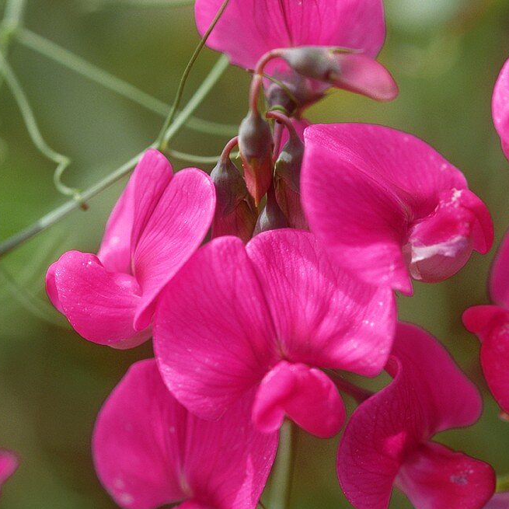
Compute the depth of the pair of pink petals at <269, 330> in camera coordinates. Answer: The pair of pink petals at <269, 330> sits about 6.1 inches away.
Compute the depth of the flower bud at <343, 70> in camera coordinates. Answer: The flower bud at <343, 70> sits about 5.8 inches away.
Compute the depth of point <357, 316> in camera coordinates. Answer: Point <357, 316> sits about 5.9 inches away.
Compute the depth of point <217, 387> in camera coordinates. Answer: Point <217, 387> sits about 6.0 inches away.
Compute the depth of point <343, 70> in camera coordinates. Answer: Point <343, 70> sits about 5.8 inches away.
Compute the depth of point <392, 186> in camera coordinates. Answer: Point <392, 186> sits about 6.3 inches away.
